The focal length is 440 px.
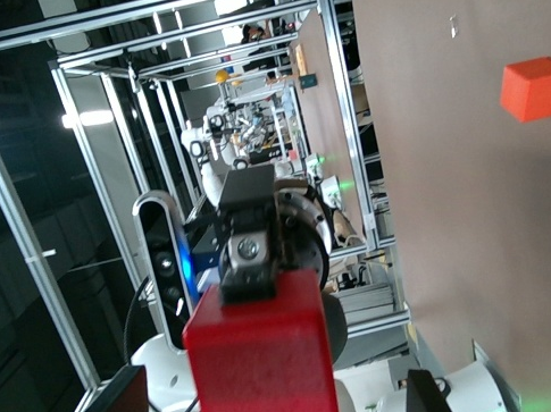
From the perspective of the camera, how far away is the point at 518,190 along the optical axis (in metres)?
0.603

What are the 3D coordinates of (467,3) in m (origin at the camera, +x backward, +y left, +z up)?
(-0.633, -0.284, 0.299)

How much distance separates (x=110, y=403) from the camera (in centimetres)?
12.6

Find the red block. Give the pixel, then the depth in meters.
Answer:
(263, 370), 0.146 meters

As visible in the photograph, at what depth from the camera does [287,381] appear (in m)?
0.146

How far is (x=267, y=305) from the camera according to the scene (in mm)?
154

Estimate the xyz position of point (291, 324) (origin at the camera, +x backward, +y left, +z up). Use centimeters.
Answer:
(-14.3, -0.5, -3.9)

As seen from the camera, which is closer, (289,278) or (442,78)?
(289,278)

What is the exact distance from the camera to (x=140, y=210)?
0.306m

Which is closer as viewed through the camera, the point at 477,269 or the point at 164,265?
the point at 164,265

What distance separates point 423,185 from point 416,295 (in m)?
0.494

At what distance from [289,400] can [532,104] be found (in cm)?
44.9

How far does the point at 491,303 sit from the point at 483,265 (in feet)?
0.248

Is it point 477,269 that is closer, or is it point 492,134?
point 492,134

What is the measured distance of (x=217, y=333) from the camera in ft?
0.479

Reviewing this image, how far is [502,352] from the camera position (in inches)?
30.92

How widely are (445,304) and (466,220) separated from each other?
0.347 meters

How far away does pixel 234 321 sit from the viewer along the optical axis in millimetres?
146
